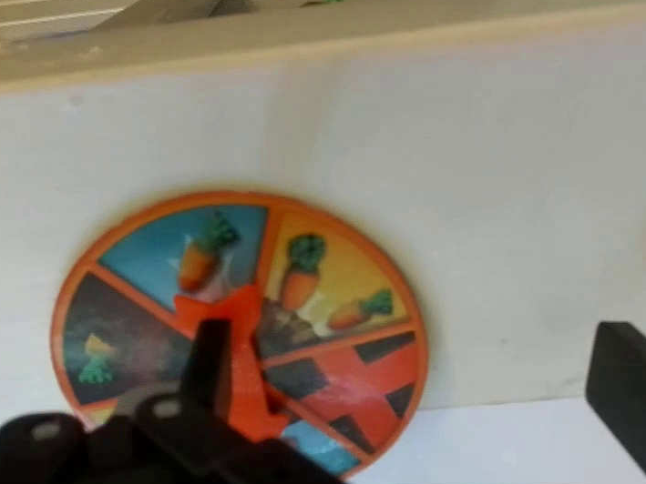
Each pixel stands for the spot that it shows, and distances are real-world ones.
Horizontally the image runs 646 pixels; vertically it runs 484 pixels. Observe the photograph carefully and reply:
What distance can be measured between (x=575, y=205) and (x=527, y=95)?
3.0 cm

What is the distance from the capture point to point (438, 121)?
0.484 feet

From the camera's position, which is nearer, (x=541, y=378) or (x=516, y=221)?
(x=516, y=221)

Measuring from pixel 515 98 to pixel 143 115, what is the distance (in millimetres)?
79

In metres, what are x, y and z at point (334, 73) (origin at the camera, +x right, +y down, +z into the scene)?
(0.002, -0.035, 0.141)

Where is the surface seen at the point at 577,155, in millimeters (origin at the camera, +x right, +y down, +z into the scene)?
(56, -19, 153)

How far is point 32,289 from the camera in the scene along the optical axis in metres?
0.162

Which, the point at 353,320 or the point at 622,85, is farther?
the point at 353,320

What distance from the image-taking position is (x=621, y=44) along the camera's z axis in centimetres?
14.2

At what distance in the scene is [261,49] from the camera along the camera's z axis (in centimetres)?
14.1

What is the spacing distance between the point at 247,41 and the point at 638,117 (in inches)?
3.37

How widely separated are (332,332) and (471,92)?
0.217 feet

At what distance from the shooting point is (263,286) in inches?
6.37

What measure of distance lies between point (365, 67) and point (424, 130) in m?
0.019

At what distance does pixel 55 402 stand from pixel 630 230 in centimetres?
15.4

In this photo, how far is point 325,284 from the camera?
0.162 meters

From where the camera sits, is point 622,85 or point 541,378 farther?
point 541,378

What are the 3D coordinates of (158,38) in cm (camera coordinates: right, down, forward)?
(-3.9, -4.9, 16.0)

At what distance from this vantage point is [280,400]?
0.581ft

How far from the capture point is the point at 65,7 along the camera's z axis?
103.2cm

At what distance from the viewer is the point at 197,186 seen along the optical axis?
0.152m
